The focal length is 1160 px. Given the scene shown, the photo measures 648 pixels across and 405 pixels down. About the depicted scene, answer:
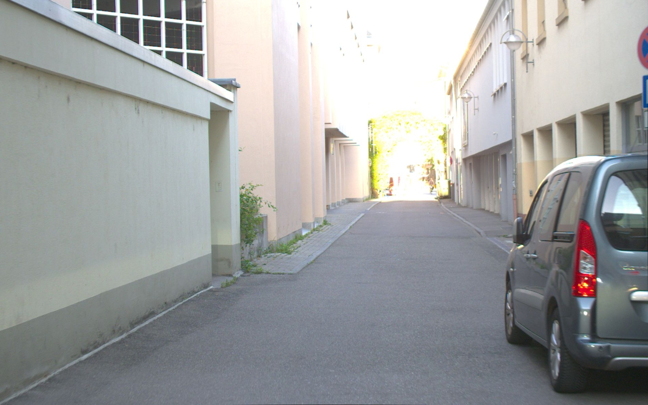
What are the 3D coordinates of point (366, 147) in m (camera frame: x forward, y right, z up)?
(76.75, 2.93, 3.34)

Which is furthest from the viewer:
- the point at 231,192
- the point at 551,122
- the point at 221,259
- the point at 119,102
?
the point at 551,122

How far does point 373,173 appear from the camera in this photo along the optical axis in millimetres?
76795

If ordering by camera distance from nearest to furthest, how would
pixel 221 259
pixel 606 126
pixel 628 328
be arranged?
1. pixel 628 328
2. pixel 221 259
3. pixel 606 126

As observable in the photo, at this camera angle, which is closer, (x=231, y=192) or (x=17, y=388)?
(x=17, y=388)

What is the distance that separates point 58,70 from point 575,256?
4252mm

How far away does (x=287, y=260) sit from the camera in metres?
21.8

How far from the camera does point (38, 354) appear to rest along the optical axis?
861 centimetres

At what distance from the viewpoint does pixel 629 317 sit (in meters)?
7.99

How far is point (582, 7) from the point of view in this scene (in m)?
22.3

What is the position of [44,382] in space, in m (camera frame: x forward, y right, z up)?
(8.72, -2.09, -1.38)

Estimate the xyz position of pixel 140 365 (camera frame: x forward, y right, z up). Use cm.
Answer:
(981, -154, -141)

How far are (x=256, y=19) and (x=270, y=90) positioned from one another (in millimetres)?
1528

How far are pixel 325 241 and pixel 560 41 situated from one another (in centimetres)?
751

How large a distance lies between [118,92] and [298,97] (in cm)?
1668

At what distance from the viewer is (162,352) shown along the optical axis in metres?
10.5

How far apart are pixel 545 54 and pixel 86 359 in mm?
20505

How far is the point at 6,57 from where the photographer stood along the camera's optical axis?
7.98 meters

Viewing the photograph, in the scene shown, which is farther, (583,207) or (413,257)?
(413,257)

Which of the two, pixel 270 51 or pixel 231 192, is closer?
pixel 231 192

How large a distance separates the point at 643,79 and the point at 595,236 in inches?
369

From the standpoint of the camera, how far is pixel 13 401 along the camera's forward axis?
8.00 m

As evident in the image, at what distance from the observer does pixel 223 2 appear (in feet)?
80.6
